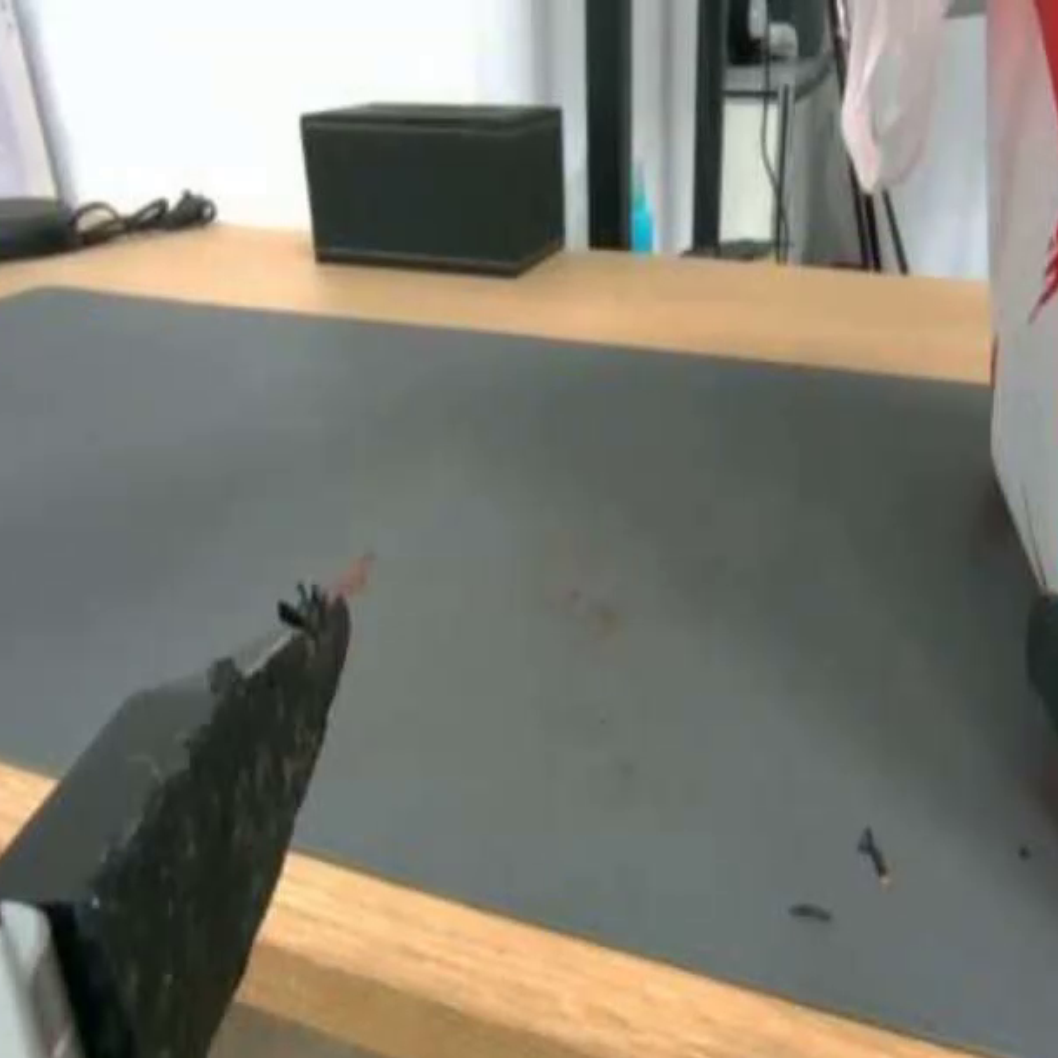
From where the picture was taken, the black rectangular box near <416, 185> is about 0.718 metres away.
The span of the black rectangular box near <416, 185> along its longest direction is 0.226 metres.
